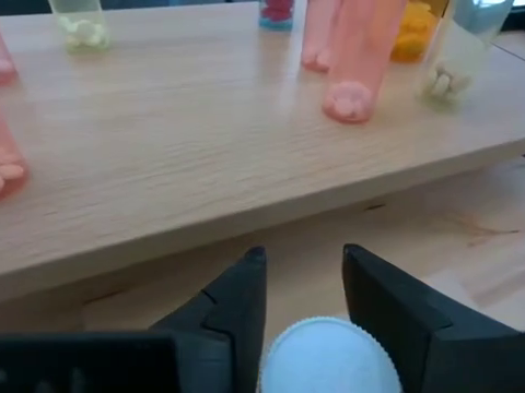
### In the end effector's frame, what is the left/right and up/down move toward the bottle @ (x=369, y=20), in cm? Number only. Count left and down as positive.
[-2.5, -7.3]

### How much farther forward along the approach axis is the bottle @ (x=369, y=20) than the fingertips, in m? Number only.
0.044

